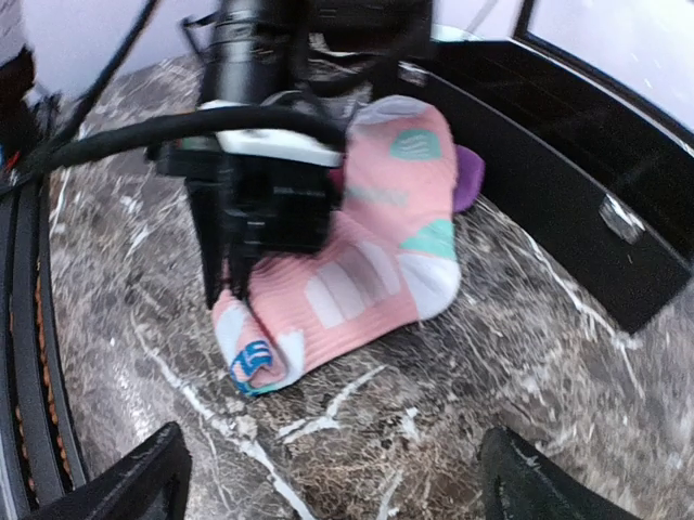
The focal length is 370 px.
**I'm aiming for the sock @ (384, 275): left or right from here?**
right

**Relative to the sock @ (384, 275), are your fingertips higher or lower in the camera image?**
lower

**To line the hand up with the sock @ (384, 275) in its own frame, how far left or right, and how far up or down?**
3 centimetres right, 2 centimetres down

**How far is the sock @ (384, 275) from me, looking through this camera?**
about 23 centimetres

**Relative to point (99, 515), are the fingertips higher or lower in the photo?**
higher

